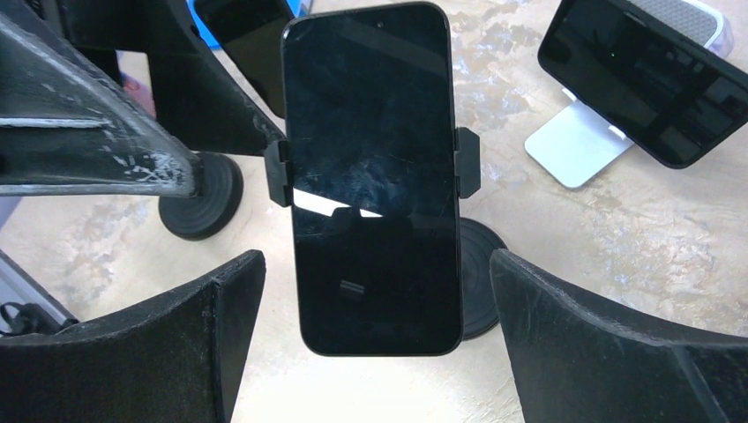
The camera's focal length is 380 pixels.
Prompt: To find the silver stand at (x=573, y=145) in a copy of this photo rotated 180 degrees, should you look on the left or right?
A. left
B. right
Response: A

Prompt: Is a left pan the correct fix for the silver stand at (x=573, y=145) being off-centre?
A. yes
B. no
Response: B

